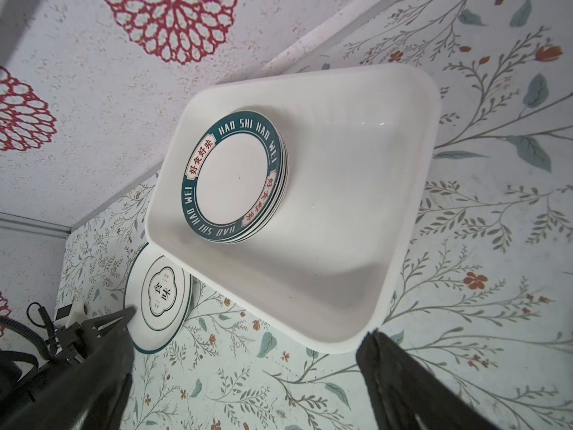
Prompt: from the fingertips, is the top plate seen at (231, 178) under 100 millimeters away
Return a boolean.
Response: False

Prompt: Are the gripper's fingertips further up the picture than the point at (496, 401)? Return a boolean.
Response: True

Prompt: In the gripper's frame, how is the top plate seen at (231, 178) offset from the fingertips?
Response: Left by 32 millimeters, down by 28 millimeters, forward by 268 millimeters

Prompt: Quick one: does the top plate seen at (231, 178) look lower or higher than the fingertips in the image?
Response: Higher

